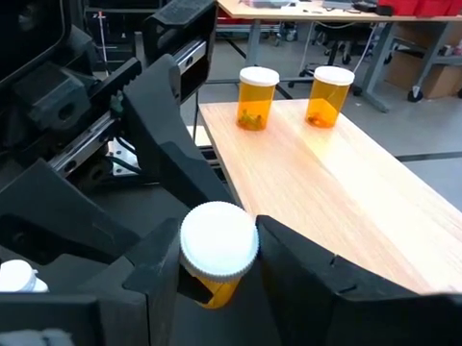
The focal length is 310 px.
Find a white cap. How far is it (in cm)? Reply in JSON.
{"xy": [219, 241], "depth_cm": 10.4}
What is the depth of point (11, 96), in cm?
11.2
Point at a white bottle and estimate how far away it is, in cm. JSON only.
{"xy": [16, 280], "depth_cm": 28.5}
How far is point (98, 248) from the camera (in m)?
0.109
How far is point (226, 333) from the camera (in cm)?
33.5
